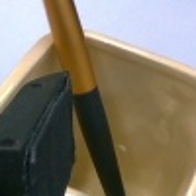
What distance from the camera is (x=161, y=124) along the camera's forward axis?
21.0cm

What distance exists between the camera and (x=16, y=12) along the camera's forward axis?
0.371 meters

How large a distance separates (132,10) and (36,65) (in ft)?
0.755

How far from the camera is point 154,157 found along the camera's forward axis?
0.749 ft

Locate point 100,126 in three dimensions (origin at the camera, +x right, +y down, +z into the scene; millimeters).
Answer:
(2, 13, 191)

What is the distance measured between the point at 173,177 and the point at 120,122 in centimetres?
4.1

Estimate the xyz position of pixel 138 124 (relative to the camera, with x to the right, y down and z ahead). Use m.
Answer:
(0.021, 0.014, 0.218)

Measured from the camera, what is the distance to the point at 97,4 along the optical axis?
1.280 feet

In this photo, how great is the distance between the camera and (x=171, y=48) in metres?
0.361

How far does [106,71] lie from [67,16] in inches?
1.61

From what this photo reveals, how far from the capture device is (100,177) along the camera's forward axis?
205mm

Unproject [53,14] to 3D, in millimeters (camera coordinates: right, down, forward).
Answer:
(-17, -32, 169)

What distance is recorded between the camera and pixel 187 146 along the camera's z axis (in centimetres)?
20.2

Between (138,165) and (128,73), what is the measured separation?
0.216ft

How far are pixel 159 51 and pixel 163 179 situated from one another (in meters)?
0.150

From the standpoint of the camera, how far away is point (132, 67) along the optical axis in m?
0.194

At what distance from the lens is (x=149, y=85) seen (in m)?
0.197

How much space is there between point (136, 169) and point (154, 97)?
58 mm
